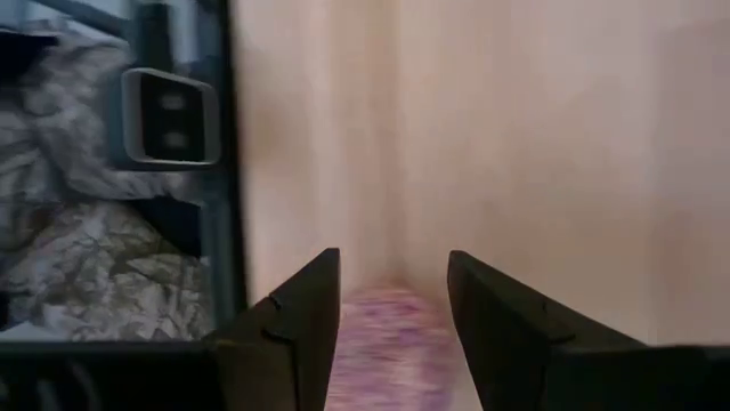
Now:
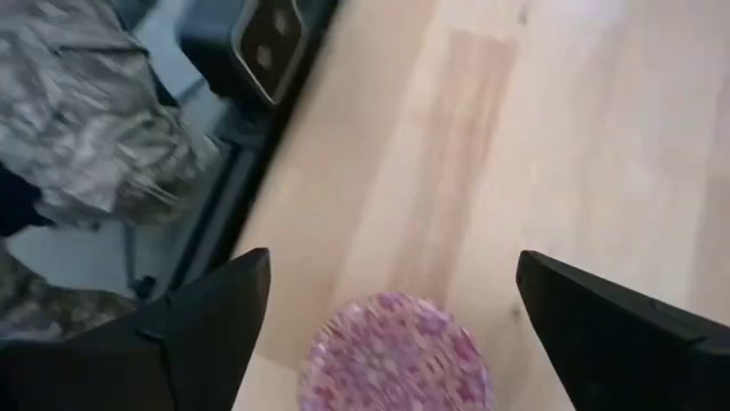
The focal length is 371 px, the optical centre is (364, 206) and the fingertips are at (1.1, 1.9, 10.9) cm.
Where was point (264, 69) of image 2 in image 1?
[179, 149]
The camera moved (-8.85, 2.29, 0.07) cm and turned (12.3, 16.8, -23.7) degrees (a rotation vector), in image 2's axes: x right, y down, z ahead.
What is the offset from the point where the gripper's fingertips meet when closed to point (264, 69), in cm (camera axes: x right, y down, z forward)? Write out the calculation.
Same point in image 1: (179, 149)
Lens distortion: small
Corrected for the turn = (179, 149) rotated by (-12.3, -16.8, 23.7) degrees = (61, 118)
Parallax in x = 61 - 264 = -203 px
Pixels from centre = 61 - 364 = -303 px
Depth = (focal length × move right - pixels from centre × move ahead) / parallax = (371 × (-8.85) - (-303) × 0.07) / (-203) = (-3283.35 - (-21.21)) / (-203) = -3262.14 / (-203) = 16.1 cm
Right of the camera = (x - centre x) × depth / focal length = (264 - 364) × 16.1 / 371 = -4.3 cm
Down from the camera = (y - centre y) × depth / focal length = (69 - 206) × 16.1 / 371 = -5.9 cm
Offset = (right, down, depth) - fingertips = (-4.3, -5.9, 16.1) - (1.1, 1.9, 10.9) = (-5.4, -7.8, 5.2) cm
If I closed now, would that point be between the fingertips? no
